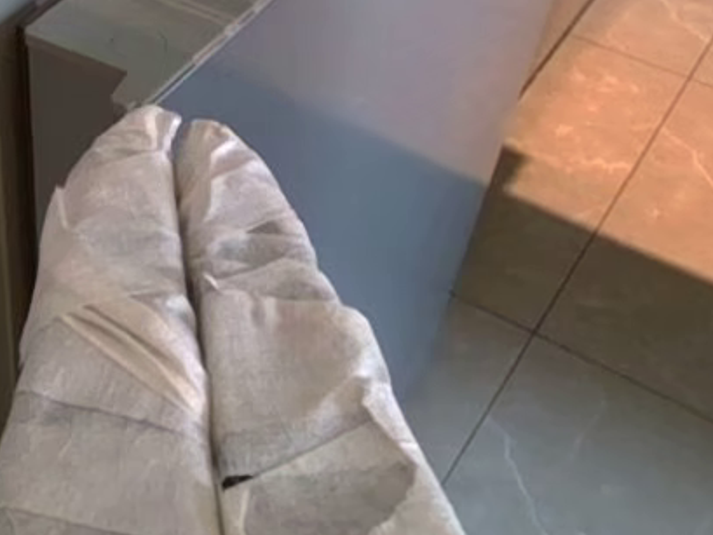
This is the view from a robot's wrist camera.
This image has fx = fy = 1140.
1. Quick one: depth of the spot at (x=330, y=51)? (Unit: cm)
roughly 47.7 cm
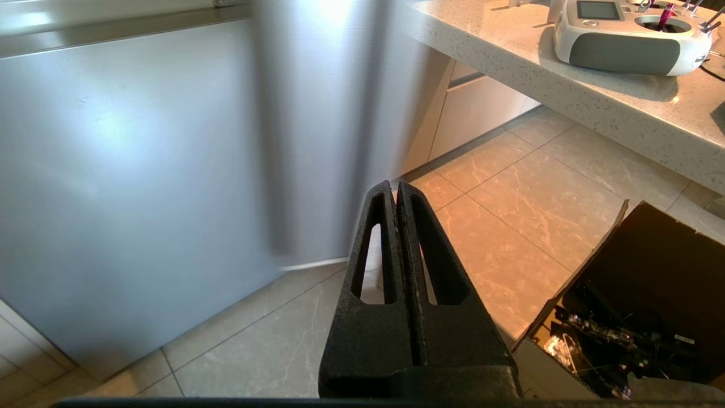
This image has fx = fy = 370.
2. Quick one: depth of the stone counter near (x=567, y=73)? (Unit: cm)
roughly 41.3 cm
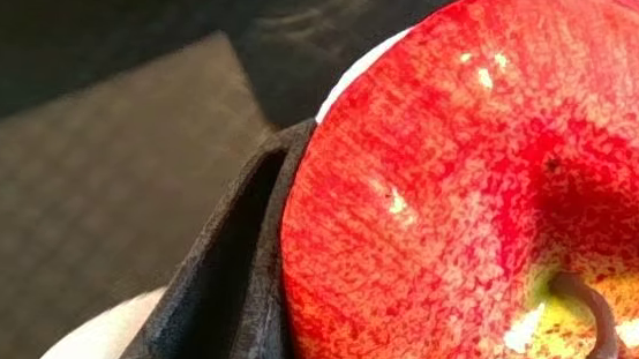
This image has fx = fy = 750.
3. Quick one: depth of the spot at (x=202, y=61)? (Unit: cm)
roughly 25.5 cm
